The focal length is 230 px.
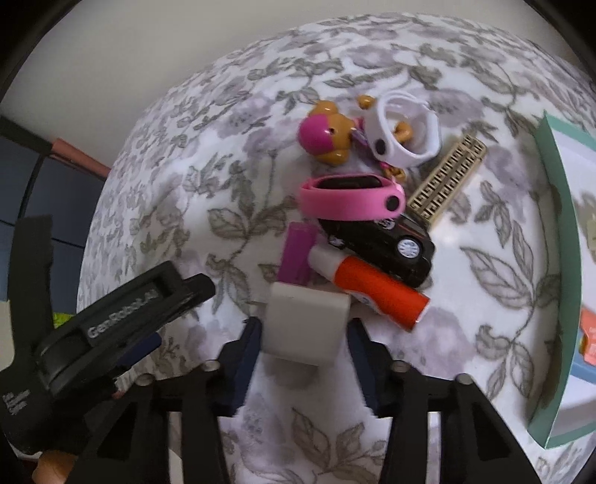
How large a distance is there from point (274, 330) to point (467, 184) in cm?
15.3

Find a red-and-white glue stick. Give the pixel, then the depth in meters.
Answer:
(376, 290), 0.106 meters

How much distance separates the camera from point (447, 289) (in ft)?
0.372

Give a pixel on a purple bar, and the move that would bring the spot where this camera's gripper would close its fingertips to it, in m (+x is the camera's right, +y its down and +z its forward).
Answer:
[295,253], offset (-0.005, -0.042, 0.019)

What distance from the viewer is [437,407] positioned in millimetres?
61

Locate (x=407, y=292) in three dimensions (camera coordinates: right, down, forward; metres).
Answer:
(0.050, 0.014, 0.100)

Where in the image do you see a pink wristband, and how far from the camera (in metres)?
(350,201), 0.105 metres

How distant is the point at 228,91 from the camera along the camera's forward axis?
0.852 ft

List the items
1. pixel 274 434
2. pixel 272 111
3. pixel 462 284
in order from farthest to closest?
1. pixel 272 111
2. pixel 274 434
3. pixel 462 284

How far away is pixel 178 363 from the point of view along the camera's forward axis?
0.185m

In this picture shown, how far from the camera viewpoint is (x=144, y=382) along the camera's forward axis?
62 mm

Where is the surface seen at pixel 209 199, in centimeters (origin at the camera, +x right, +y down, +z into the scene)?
(-9.2, -6.2, 20.8)

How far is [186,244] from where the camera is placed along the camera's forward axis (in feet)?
0.685

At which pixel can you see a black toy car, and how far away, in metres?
(387, 245), 0.107 metres

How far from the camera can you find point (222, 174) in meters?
0.208

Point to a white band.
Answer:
(405,130)

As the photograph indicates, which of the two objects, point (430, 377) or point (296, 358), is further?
point (296, 358)

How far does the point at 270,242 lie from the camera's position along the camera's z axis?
0.167 m

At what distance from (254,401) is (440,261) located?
0.159 m

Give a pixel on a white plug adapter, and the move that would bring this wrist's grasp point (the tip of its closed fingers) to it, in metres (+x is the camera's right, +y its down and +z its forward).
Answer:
[306,319], offset (0.001, -0.007, -0.013)

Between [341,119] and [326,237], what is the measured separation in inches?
3.24

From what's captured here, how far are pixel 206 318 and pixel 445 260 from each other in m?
0.184

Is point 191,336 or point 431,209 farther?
point 191,336
